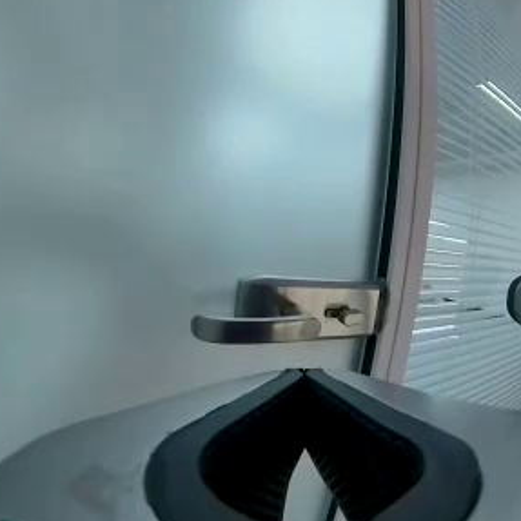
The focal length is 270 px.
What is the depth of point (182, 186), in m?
0.26
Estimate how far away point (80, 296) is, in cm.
22.0
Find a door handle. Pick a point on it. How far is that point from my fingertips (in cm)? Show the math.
Where the fingertips would meet: at (314, 361), depth ≈ 11.0 cm
Door handle: at (278, 311), depth ≈ 28.2 cm
Forward = object depth − fingertip depth = 28.2 − 11.0 = 17.2 cm
Right of the fingertips ≈ -2.6 cm
Down from the fingertips ≈ 2.7 cm
Distance = √(forward² + right² + down²) = √(17.2² + (-2.6)² + 2.7²) = 17.6 cm
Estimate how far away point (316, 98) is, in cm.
30.4
